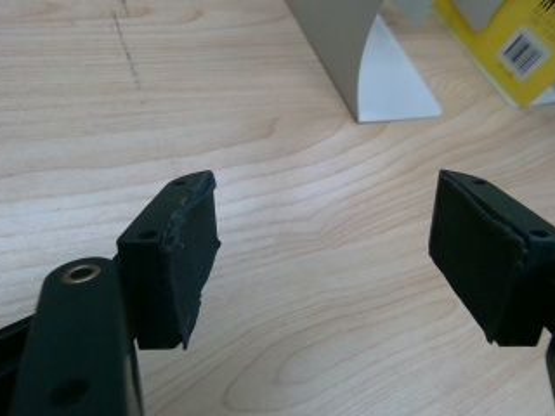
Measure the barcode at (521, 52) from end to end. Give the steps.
True size ≈ 3.1 cm
Endpoints: (509, 40), (535, 66)
Size in the image = √((535 − 509)² + (66 − 40)²) = 37 px
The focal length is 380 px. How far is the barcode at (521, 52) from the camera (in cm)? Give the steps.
Depth = focal length × true size ÷ size in the image = 380 × 3.1 ÷ 37 = 31.8 cm
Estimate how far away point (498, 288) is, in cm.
7.9
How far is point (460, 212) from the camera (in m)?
0.094
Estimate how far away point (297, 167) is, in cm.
20.7
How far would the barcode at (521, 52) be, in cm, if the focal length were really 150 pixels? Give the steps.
Depth = focal length × true size ÷ size in the image = 150 × 3.1 ÷ 37 = 12.6 cm
